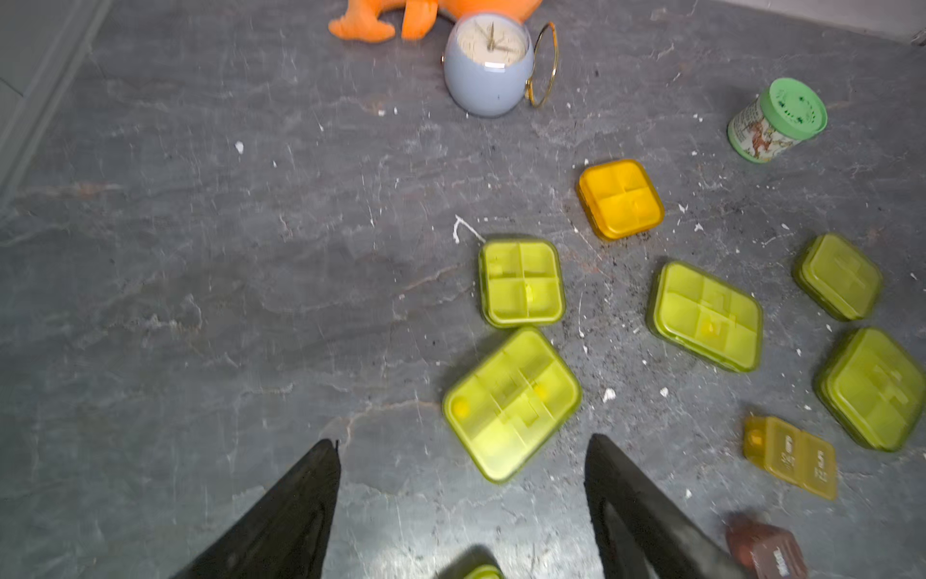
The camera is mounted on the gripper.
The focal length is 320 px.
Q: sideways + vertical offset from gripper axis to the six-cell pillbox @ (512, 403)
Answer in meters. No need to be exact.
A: Go 0.04 m to the right and 0.09 m down.
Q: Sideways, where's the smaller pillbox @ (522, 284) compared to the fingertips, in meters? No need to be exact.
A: Maybe 0.05 m to the right.
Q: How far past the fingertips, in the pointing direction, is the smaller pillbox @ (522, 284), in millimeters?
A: About 169 mm.
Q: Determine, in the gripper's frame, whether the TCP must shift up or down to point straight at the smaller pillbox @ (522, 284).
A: For pointing at the smaller pillbox @ (522, 284), the required vertical shift in the gripper's own frame is down.
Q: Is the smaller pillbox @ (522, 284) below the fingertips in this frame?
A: No.
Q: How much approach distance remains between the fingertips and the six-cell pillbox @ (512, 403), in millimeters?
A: About 106 mm.
